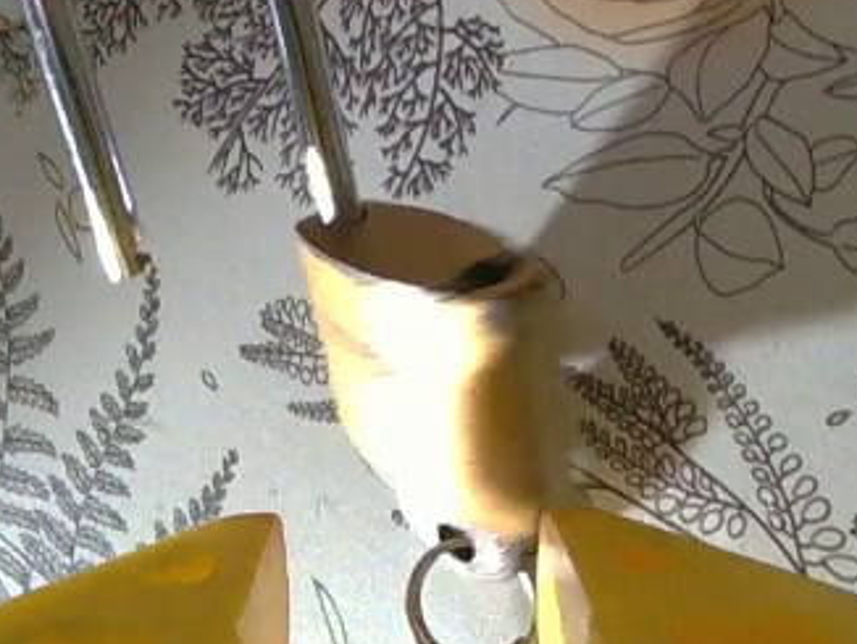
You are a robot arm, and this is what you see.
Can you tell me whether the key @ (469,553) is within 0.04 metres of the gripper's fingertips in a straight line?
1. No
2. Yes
2
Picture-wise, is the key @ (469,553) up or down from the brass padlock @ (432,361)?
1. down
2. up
1
